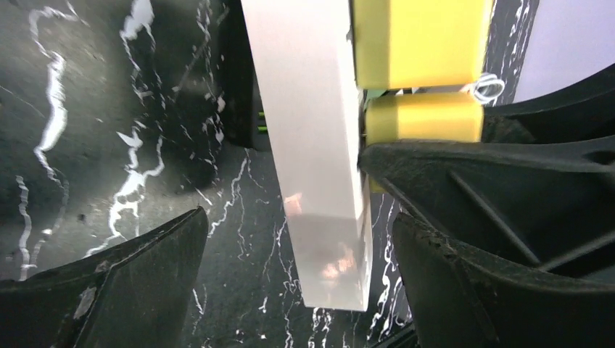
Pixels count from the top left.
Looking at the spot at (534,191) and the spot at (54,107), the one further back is the spot at (54,107).
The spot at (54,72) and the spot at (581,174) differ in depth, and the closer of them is the spot at (581,174).
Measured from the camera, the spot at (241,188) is twenty-four centimetres away.
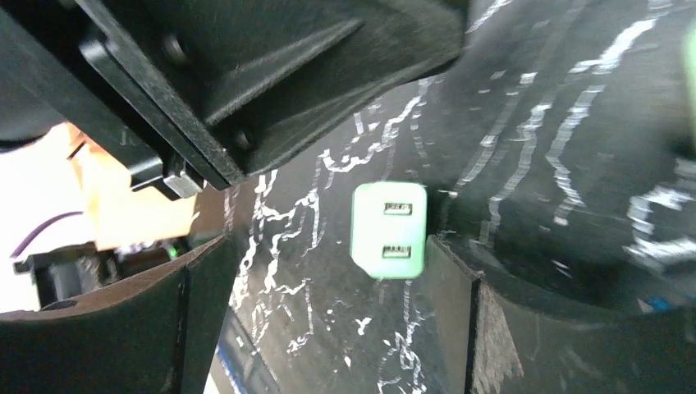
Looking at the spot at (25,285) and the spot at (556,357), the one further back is the spot at (25,285).
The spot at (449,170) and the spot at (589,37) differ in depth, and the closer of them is the spot at (589,37).
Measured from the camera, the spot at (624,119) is twelve centimetres away.
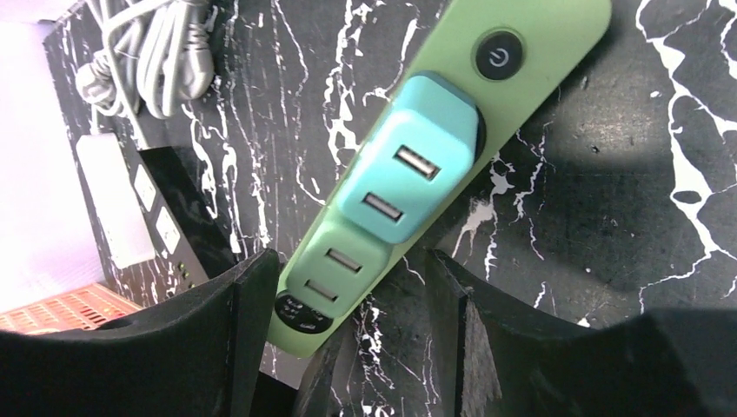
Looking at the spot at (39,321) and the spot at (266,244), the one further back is the spot at (39,321).
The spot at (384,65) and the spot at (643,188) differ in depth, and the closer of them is the spot at (643,188).
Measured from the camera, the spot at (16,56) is fifty-four centimetres away.
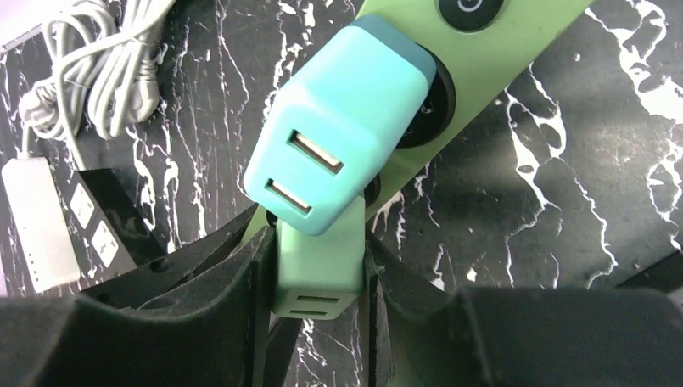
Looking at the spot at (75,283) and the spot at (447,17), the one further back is the spot at (75,283).
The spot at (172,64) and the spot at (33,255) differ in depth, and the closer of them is the spot at (172,64).
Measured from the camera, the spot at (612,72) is seventeen centimetres away.
